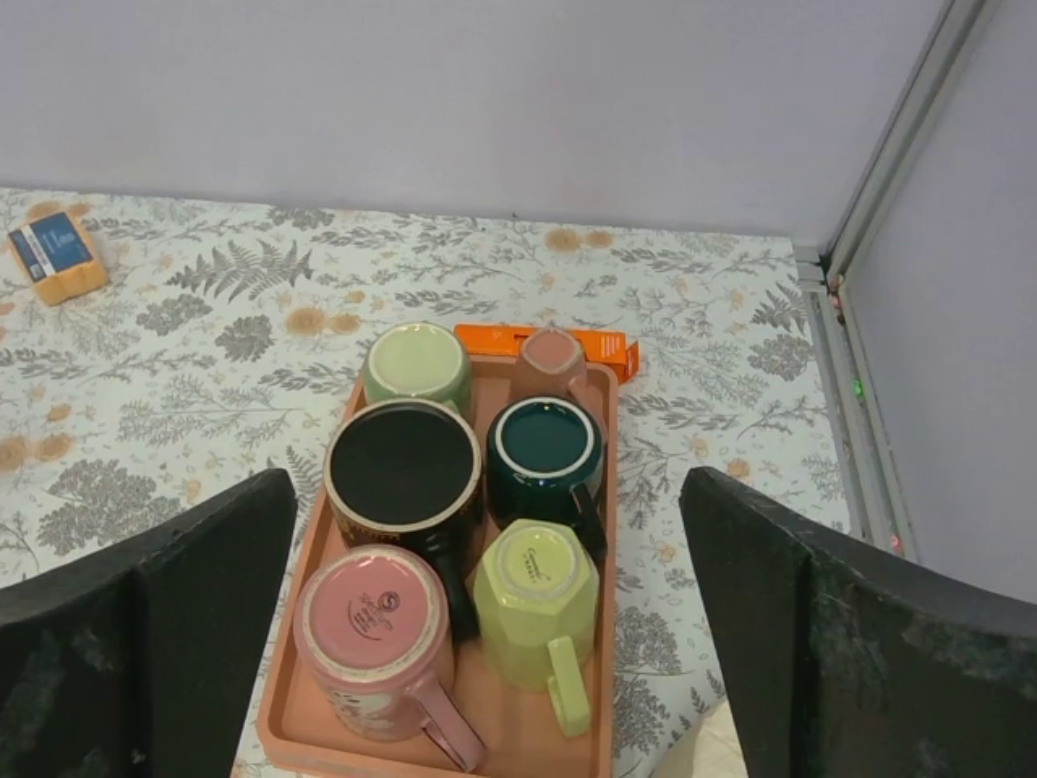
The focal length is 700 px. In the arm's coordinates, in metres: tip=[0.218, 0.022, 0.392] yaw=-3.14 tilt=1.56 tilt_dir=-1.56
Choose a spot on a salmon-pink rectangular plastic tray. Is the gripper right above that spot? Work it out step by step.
Salmon-pink rectangular plastic tray: at (511, 722)
Where the gripper would land: below the picture
Offset right in the picture ≈ 0.005 m
Offset up in the picture ≈ 0.045 m
Picture right, in the arm's axes = (cos(yaw), sin(yaw)) = (cos(-3.14), sin(-3.14)) = (-1.000, -0.002)
Picture up, in the arm's axes = (-sin(yaw), cos(yaw)) = (0.002, -1.000)
Move = offset right * picture right + offset up * picture up = 0.005 * (-1.000, -0.002) + 0.045 * (0.002, -1.000) = (-0.005, -0.045) m
Target = tip + move = (0.218, 0.022) + (-0.005, -0.045) = (0.213, -0.023) m
Distance to move = sqrt((-0.005)^2 + (-0.045)^2) = 0.045 m
Lined up (within 0.02 m)? 0.045 >= 0.02, so no
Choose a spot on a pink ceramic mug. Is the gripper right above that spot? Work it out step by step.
Pink ceramic mug: at (368, 624)
Where the gripper would land: below the picture
Offset right in the picture ≈ -0.074 m
Offset up in the picture ≈ 0.066 m
Picture right, in the arm's axes = (cos(yaw), sin(yaw)) = (cos(-3.14), sin(-3.14)) = (-1.000, -0.002)
Picture up, in the arm's axes = (-sin(yaw), cos(yaw)) = (0.002, -1.000)
Move = offset right * picture right + offset up * picture up = -0.074 * (-1.000, -0.002) + 0.066 * (0.002, -1.000) = (0.074, -0.066) m
Target = tip + move = (0.218, 0.022) + (0.074, -0.066) = (0.292, -0.044) m
Distance to move = sqrt(0.074^2 + (-0.066)^2) = 0.099 m
Lined up (within 0.02 m)? 0.099 >= 0.02, so no
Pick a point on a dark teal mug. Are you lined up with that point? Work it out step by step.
Dark teal mug: at (545, 454)
Where the gripper would land: below the picture
Offset right in the picture ≈ 0.030 m
Offset up in the picture ≈ 0.197 m
Picture right, in the arm's axes = (cos(yaw), sin(yaw)) = (cos(-3.14), sin(-3.14)) = (-1.000, -0.002)
Picture up, in the arm's axes = (-sin(yaw), cos(yaw)) = (0.002, -1.000)
Move = offset right * picture right + offset up * picture up = 0.030 * (-1.000, -0.002) + 0.197 * (0.002, -1.000) = (-0.030, -0.197) m
Target = tip + move = (0.218, 0.022) + (-0.030, -0.197) = (0.188, -0.175) m
Distance to move = sqrt((-0.030)^2 + (-0.197)^2) = 0.199 m
Lined up (within 0.02 m)? 0.199 >= 0.02, so no
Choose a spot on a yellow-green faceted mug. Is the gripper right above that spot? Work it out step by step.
Yellow-green faceted mug: at (535, 571)
Where the gripper would land: below the picture
Offset right in the picture ≈ 0.020 m
Offset up in the picture ≈ 0.099 m
Picture right, in the arm's axes = (cos(yaw), sin(yaw)) = (cos(-3.14), sin(-3.14)) = (-1.000, -0.002)
Picture up, in the arm's axes = (-sin(yaw), cos(yaw)) = (0.002, -1.000)
Move = offset right * picture right + offset up * picture up = 0.020 * (-1.000, -0.002) + 0.099 * (0.002, -1.000) = (-0.020, -0.099) m
Target = tip + move = (0.218, 0.022) + (-0.020, -0.099) = (0.198, -0.077) m
Distance to move = sqrt((-0.020)^2 + (-0.099)^2) = 0.101 m
Lined up (within 0.02 m)? 0.101 >= 0.02, so no
